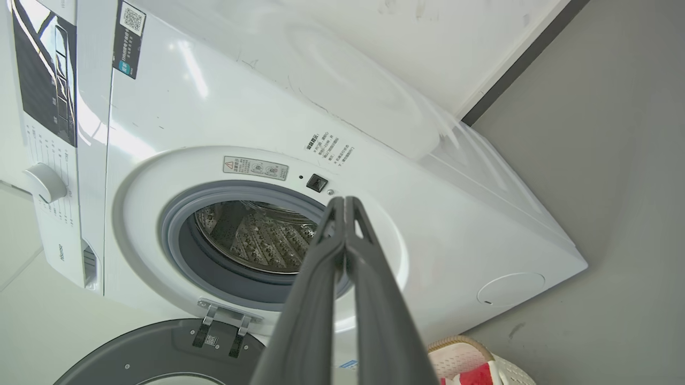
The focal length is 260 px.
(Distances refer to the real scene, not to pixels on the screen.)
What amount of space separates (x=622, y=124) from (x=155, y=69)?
2.541 feet

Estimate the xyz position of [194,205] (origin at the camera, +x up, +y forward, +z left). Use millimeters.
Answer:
(-21, 379, 211)

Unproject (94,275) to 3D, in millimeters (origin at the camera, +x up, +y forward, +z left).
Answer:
(-167, 499, 484)

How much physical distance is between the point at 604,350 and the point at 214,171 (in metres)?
0.632

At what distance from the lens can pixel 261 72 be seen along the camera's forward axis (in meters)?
0.256

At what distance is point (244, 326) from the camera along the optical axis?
0.571 meters

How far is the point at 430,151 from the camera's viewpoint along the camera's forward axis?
38.3 centimetres

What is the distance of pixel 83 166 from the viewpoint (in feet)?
1.101

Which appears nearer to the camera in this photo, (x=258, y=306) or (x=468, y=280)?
(x=468, y=280)

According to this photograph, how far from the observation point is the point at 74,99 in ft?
0.917

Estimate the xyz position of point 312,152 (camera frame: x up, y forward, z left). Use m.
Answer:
(0.044, 0.302, 0.032)

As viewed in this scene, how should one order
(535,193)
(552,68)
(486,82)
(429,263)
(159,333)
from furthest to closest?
(486,82) > (552,68) > (535,193) > (159,333) > (429,263)

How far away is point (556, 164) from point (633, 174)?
149mm

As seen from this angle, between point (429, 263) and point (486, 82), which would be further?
point (486, 82)

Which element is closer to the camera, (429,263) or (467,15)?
(429,263)

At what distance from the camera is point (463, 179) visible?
36.8 centimetres

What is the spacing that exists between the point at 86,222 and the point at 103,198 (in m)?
0.085

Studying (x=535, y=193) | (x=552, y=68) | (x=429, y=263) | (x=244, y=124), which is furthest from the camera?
(x=552, y=68)

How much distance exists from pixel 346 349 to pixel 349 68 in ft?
2.023

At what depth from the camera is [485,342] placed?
54.5 centimetres

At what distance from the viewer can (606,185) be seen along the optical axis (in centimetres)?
47.6

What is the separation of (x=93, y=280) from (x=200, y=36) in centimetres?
56.7

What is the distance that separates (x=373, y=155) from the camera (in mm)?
303
